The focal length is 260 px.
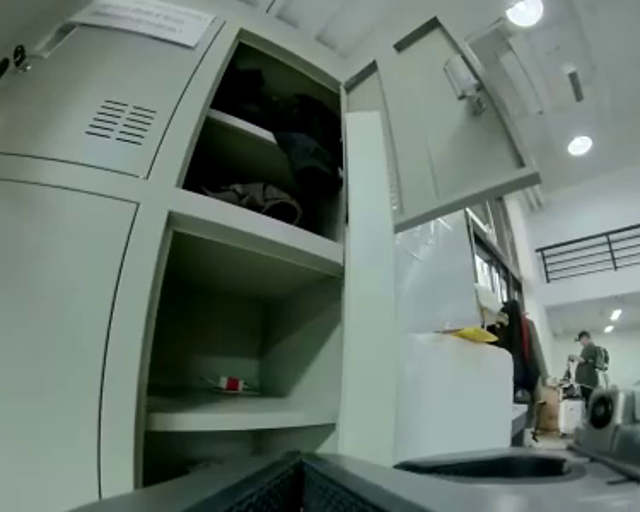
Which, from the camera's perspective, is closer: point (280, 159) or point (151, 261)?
point (151, 261)

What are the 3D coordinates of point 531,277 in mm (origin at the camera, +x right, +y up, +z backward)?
(4123, -191, -4375)

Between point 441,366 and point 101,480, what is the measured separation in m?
0.470

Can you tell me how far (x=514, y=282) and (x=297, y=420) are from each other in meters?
5.126

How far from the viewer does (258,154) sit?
0.460 meters

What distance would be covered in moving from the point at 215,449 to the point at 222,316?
1.109ft

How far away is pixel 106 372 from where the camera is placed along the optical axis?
0.528 feet

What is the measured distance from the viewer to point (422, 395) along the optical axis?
34.2 centimetres

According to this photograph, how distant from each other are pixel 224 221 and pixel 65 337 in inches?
7.63

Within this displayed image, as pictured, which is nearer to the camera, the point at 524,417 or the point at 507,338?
the point at 524,417

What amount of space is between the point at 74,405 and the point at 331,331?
1.225 ft

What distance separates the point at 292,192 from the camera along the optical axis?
508mm

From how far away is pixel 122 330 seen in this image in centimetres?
18.2

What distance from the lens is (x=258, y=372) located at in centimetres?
60.2

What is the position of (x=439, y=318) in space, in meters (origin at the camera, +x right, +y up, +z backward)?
(0.281, -0.135, -0.566)

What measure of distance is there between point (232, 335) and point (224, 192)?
379 millimetres

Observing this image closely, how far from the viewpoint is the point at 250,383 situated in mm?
580

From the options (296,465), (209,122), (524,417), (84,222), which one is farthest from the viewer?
(524,417)

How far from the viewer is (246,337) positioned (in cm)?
62.0

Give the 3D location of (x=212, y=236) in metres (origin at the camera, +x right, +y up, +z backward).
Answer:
(-0.121, 0.026, -0.285)

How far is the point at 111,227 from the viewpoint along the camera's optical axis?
0.207m

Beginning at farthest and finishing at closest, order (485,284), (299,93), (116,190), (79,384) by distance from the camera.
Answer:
(485,284), (299,93), (116,190), (79,384)

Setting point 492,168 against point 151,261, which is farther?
point 492,168
